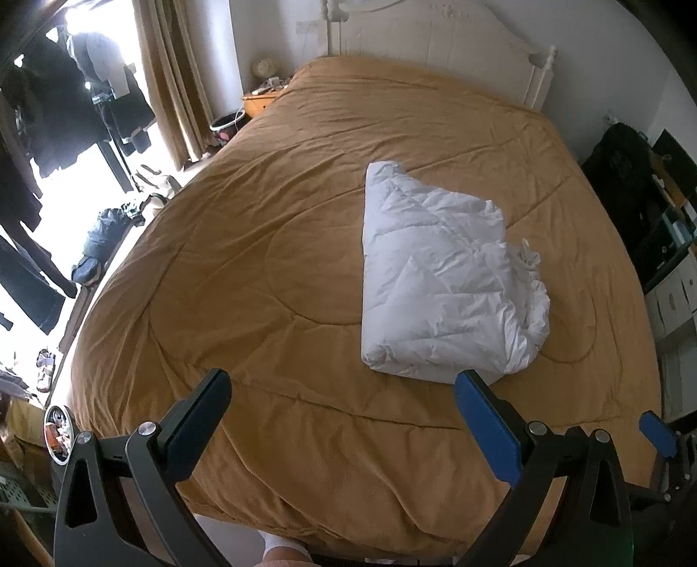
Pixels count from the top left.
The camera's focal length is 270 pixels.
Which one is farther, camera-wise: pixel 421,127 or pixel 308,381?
Pixel 421,127
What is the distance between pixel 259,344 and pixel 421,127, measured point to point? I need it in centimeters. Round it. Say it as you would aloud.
Eighty-seven centimetres
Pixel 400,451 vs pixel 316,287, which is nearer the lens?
Pixel 400,451
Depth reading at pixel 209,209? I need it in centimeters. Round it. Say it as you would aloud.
Fifty-six centimetres
